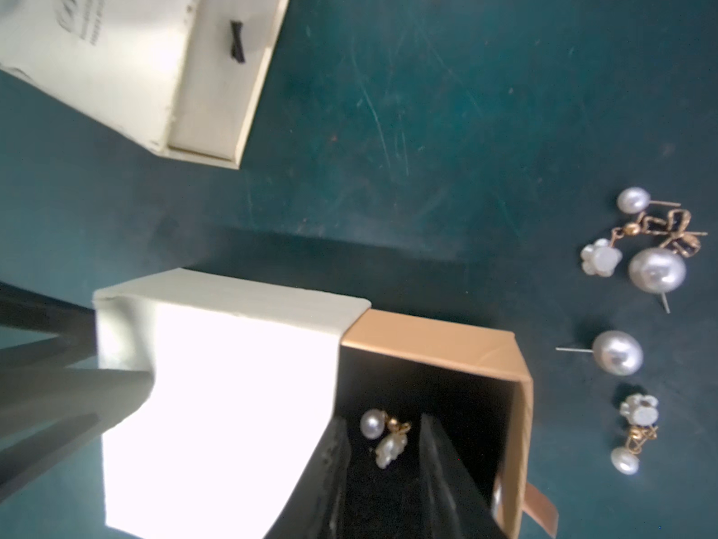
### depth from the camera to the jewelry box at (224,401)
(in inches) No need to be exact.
The jewelry box at (224,401) lies at roughly 4 in from the camera.

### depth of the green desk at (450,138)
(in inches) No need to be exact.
The green desk at (450,138) lies at roughly 4 in from the camera.

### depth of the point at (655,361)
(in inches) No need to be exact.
The point at (655,361) lies at roughly 4 in from the camera.

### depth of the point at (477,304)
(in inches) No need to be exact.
The point at (477,304) lies at roughly 5 in from the camera.

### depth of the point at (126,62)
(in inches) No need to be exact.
The point at (126,62) lies at roughly 4 in from the camera.

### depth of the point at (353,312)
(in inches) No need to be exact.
The point at (353,312) lies at roughly 4 in from the camera.

